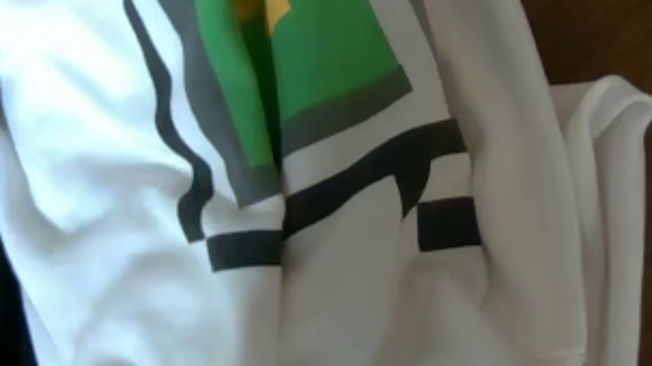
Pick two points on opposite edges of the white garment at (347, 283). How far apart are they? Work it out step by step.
Physical size ≈ 12.5 cm
Edges: (22, 283), (640, 283)
Size in the image = 640 - 22 = 618 px
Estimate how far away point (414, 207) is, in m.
0.127
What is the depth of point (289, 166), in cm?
13.0
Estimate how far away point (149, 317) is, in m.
0.133
